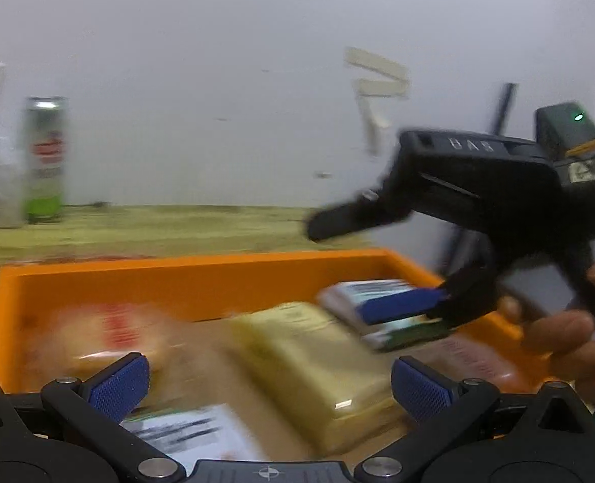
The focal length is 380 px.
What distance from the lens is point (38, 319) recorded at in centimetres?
22.4

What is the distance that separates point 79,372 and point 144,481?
152mm

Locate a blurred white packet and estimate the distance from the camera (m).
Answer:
[188,430], 0.159 m

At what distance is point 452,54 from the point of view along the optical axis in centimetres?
77.5

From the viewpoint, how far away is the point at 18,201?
37.6 centimetres

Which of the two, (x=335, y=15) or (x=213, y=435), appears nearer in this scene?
(x=213, y=435)

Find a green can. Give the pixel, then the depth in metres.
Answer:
[44,158], 0.396 metres

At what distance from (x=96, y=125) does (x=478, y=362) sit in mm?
540

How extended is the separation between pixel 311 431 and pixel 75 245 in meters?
0.336

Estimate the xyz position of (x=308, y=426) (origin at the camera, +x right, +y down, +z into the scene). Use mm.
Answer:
(8, 108, 204)

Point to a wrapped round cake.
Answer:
(107, 340)

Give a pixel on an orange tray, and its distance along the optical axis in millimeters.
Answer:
(188, 272), 285 millimeters

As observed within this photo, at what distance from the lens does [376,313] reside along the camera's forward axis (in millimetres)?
256

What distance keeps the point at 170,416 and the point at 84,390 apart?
0.086m

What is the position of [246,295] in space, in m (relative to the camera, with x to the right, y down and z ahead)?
(-0.044, 0.046, 0.321)

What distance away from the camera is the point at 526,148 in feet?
0.492

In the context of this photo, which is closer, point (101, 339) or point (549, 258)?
point (549, 258)

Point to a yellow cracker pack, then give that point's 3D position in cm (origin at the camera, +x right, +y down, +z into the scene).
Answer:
(310, 361), at (0.8, 6.9, 21.1)

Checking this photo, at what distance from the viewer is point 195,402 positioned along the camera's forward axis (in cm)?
21.6

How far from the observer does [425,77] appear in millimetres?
761

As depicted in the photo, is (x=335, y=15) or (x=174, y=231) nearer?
(x=174, y=231)

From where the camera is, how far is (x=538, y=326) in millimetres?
158
